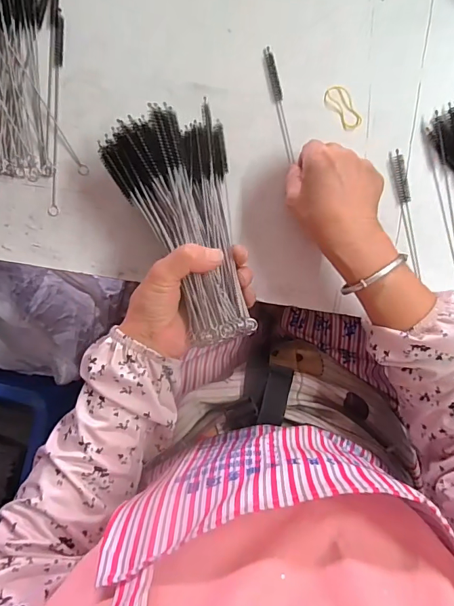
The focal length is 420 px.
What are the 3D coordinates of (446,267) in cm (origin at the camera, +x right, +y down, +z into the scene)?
(22.7, -3.7, 42.2)

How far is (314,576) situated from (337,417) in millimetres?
224

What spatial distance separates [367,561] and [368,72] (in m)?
0.42

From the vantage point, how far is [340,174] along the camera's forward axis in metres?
0.34

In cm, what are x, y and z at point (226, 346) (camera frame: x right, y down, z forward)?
(0.0, 4.9, 48.3)

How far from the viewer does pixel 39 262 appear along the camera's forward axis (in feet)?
1.38

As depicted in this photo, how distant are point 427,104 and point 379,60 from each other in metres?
0.07

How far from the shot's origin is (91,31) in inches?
16.08

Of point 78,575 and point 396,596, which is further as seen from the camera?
point 78,575

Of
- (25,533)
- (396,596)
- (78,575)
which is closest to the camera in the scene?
(396,596)

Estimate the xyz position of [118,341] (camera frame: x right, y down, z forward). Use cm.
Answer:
(-8.6, 3.0, 34.1)

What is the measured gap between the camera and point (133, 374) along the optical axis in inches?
13.18

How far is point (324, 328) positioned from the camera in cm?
47.7

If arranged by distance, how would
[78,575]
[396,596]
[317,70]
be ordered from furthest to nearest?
[317,70] > [78,575] > [396,596]

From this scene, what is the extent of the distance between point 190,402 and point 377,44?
1.338 ft

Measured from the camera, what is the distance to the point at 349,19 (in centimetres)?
41.1

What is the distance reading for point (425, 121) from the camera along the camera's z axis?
41.3 centimetres

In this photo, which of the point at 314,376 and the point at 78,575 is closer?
the point at 78,575

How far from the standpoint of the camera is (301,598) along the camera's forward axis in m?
0.21

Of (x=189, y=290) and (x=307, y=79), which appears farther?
(x=307, y=79)

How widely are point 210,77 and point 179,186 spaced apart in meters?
0.14

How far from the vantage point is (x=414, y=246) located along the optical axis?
418 mm

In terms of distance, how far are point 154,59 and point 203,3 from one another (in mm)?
75
